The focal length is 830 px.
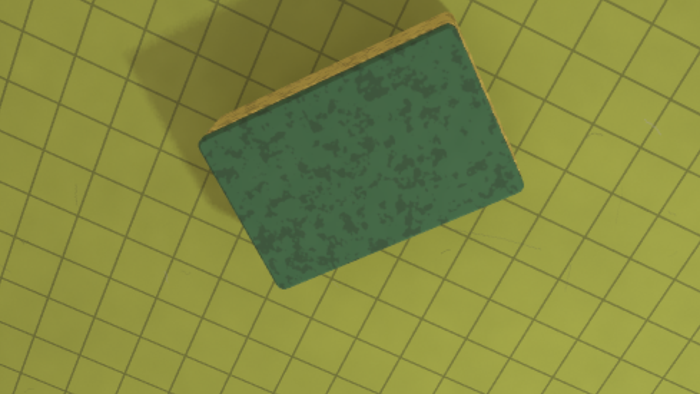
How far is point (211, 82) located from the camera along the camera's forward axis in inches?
11.92

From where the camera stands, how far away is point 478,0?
0.932 feet

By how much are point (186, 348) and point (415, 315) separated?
0.313 ft

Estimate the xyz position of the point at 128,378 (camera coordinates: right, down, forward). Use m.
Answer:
(-0.093, 0.076, 0.351)

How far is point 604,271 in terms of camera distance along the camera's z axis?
1.033 ft

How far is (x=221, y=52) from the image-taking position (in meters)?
0.299

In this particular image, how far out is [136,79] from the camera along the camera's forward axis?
30.5 cm

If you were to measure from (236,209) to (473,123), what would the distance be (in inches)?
3.34

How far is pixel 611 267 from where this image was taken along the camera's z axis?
1.030 feet

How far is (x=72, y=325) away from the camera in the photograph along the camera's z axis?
1.129 feet

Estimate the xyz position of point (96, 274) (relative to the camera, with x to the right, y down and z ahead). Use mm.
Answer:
(-101, 31, 335)

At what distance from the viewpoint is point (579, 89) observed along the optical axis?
29.1 cm

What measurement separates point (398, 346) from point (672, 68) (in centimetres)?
14.9

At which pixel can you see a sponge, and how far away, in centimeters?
[364, 154], 27.3 centimeters
